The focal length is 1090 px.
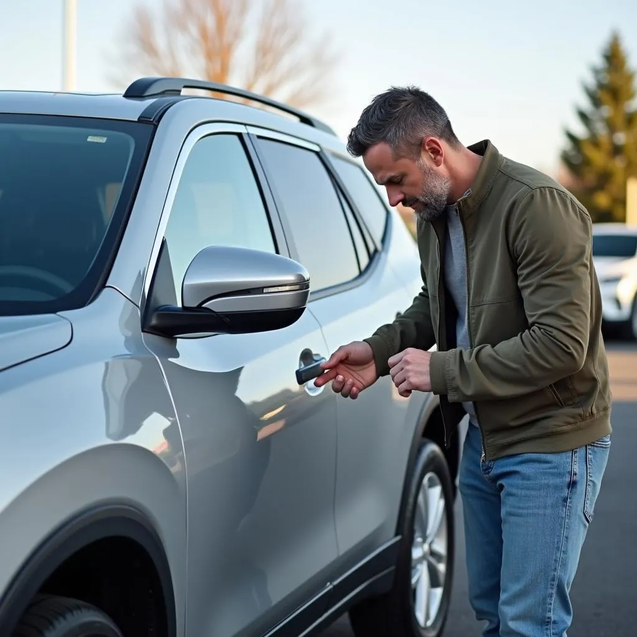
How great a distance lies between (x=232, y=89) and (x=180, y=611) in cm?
177

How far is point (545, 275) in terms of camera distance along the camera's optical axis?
2486 millimetres

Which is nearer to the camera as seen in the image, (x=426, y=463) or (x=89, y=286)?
(x=89, y=286)

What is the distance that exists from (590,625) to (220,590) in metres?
2.41

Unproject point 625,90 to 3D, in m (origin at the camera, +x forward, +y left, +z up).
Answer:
(62.16, -17.52, 13.01)

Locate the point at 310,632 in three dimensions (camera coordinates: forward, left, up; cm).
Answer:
(289, 2, -83)

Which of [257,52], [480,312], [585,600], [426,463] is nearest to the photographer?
[480,312]

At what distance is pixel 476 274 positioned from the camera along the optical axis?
2.69 metres

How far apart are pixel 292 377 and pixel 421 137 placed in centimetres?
68

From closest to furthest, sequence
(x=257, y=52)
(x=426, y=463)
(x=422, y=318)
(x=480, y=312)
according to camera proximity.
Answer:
(x=480, y=312) → (x=422, y=318) → (x=426, y=463) → (x=257, y=52)

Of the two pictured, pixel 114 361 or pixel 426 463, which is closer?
pixel 114 361

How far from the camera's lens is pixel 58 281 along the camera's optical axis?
2320 mm

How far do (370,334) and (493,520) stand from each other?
73 centimetres

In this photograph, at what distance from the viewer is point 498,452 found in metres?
2.73

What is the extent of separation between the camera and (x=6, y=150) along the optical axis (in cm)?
272

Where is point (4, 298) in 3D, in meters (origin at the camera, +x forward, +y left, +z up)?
(2.25, 0.65, 0.04)

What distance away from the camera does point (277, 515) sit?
103 inches

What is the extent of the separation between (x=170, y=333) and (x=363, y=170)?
2133 mm

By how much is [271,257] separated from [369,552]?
4.28ft

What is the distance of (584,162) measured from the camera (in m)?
61.4

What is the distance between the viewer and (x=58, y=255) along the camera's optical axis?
94.8 inches

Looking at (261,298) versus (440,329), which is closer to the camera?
(261,298)

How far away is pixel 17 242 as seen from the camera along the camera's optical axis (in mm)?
2488
